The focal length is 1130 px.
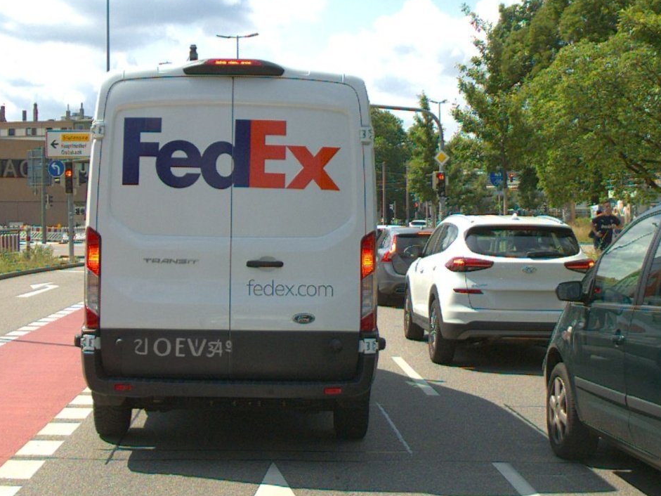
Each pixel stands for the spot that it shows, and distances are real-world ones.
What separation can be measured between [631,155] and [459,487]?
32922 mm

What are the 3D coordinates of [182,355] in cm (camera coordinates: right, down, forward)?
(-95, 65, 725)

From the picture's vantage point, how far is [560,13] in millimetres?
70249

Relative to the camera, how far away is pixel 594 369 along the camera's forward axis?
716 centimetres

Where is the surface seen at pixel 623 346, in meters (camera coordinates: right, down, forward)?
(1.65, 0.52, 6.49)

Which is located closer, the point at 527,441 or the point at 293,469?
the point at 293,469

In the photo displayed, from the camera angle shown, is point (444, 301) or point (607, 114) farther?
point (607, 114)

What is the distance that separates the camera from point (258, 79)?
7.34 m

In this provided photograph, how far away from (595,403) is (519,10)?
7533 centimetres

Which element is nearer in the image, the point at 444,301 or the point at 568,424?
the point at 568,424

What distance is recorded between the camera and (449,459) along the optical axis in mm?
7632

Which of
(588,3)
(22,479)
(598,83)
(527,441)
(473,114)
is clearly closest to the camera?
(22,479)

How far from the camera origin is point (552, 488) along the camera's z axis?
22.5ft

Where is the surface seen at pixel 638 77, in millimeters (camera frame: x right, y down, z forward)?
(9940, -5251, 37031)

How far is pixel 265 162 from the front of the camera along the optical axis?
729cm

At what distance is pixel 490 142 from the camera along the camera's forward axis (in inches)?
1073

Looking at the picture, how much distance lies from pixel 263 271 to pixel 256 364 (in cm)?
57

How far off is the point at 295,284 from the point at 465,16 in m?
21.2

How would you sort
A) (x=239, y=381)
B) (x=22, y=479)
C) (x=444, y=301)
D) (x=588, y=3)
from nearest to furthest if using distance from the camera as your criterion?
(x=22, y=479), (x=239, y=381), (x=444, y=301), (x=588, y=3)

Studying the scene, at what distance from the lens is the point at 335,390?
7.24 meters

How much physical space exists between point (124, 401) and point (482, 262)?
6.11 m

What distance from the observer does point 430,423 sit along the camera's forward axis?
29.7ft

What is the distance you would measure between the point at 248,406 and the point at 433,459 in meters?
1.47
